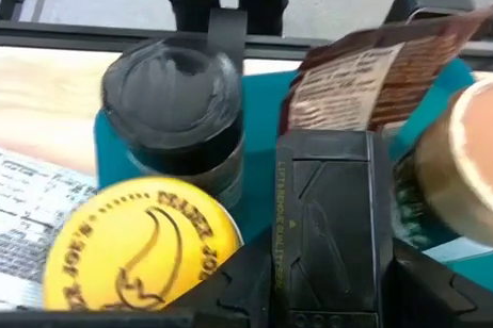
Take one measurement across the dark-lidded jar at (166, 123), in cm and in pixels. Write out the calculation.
Real span ≈ 3.9 cm
Edges: (110, 123), (242, 123)
Span in pixels = 242 - 110 = 132 px
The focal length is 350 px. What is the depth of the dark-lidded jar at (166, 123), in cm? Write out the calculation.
Distance from the camera = focal length × real span / span in pixels = 350 × 3.9 / 132 = 10.3 cm
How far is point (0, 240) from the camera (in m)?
0.140
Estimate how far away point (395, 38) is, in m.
0.113
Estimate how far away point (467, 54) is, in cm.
27.2
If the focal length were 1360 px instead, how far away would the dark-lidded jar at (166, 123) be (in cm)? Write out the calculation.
Distance from the camera = focal length × real span / span in pixels = 1360 × 3.9 / 132 = 40.2 cm
